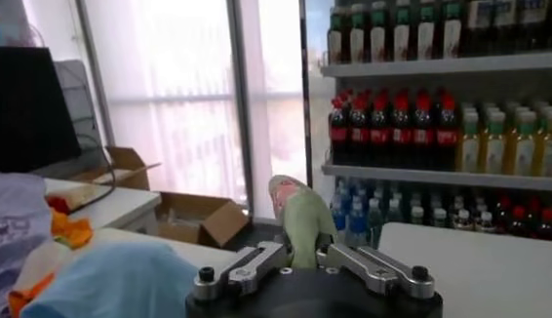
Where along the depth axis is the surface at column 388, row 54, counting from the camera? Roughly 107.9 cm.
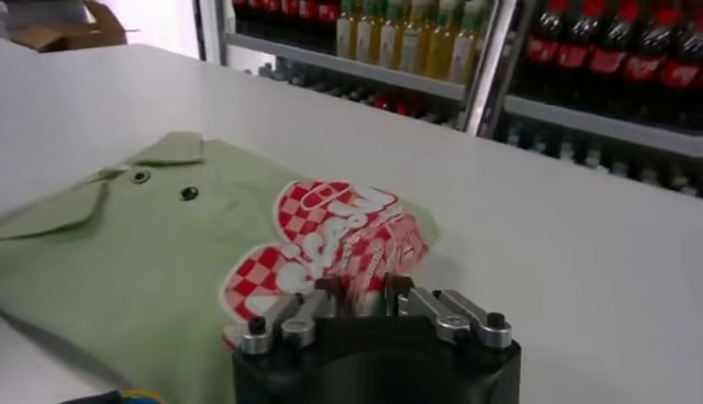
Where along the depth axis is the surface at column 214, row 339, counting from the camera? Roughly 21.0 cm.
